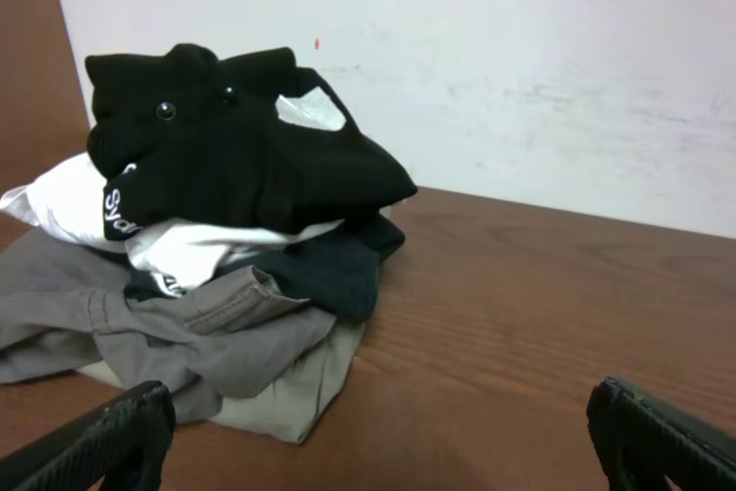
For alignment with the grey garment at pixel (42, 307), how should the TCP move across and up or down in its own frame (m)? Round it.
0.19 m to the left / 0.07 m down.
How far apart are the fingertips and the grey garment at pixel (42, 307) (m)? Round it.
0.24 m.
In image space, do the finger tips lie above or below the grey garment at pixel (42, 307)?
Below.
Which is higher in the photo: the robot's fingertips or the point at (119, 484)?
The robot's fingertips.
